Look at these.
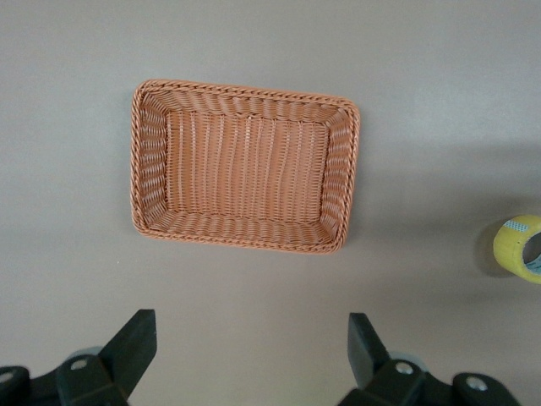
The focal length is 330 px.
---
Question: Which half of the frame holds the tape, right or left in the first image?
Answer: right

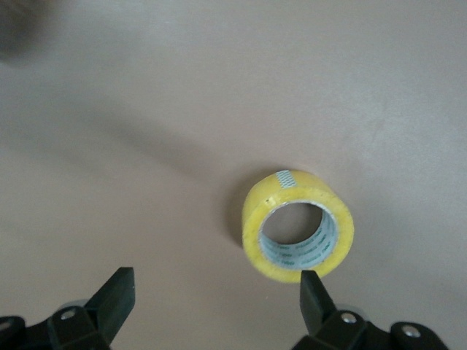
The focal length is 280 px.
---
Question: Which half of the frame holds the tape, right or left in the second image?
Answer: right

